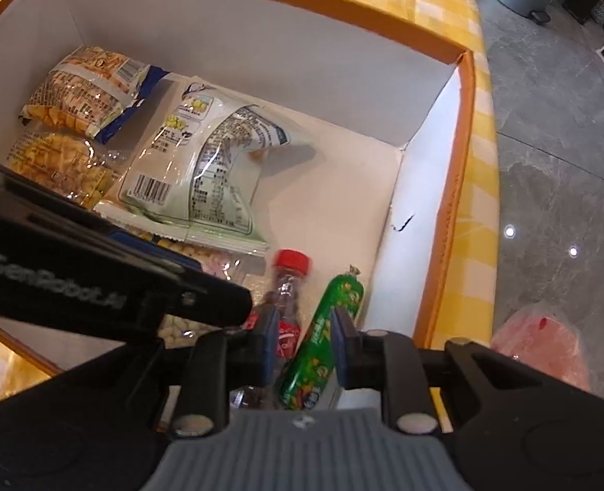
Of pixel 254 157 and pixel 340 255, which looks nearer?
pixel 254 157

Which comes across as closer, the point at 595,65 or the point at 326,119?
the point at 326,119

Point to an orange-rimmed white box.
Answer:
(445, 207)

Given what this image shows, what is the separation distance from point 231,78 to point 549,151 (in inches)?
35.66

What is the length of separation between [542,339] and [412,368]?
0.469 m

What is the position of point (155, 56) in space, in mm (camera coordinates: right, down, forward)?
(-112, -142, 250)

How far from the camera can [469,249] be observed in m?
0.261

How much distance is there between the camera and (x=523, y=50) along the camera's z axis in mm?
930

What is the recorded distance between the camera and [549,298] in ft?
2.333

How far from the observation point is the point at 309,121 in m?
0.269

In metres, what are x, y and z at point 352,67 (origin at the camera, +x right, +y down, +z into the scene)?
(0.030, -0.106, 0.210)

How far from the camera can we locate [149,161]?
8.13 inches

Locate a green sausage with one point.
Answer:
[327,335]

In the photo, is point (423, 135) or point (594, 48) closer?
point (423, 135)

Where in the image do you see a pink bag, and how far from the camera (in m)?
(547, 345), 0.426 m

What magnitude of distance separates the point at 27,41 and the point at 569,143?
3.777 feet

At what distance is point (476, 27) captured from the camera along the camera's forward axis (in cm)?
34.6

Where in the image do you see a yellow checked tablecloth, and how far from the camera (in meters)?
(480, 166), 0.284 meters

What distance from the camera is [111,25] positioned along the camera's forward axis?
0.736ft

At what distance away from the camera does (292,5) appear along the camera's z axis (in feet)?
0.584

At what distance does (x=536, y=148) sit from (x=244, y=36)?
88.6 centimetres
